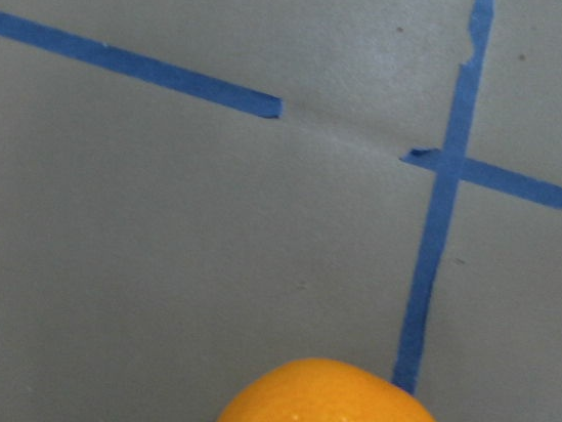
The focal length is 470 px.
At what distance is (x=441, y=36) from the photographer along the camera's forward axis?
205 millimetres

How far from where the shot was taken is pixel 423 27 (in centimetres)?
20.5

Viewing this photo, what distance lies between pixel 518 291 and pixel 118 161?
164mm

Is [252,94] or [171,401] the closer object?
[171,401]

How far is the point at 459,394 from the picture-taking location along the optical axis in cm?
17.7

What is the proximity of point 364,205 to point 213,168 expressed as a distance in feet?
0.20

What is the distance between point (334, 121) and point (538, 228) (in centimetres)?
9.4

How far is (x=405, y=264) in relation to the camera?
184 millimetres

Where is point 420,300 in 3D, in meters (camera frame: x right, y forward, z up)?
(0.054, 0.182, -0.034)

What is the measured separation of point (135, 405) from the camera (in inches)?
6.57

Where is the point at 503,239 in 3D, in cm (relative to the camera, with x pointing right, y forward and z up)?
(8.9, 19.0, -1.1)

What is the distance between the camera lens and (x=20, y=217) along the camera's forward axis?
17.5 cm

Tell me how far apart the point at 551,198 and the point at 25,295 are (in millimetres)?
208

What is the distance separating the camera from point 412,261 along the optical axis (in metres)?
0.18

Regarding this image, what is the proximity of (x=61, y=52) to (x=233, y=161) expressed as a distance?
8.1cm

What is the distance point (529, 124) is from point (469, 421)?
0.403 ft

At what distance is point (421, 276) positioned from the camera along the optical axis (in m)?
0.18

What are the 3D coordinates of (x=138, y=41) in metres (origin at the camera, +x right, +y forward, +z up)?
(-0.058, 0.192, 0.069)

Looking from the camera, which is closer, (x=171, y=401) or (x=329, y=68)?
(x=171, y=401)

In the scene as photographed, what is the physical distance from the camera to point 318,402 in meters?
0.14
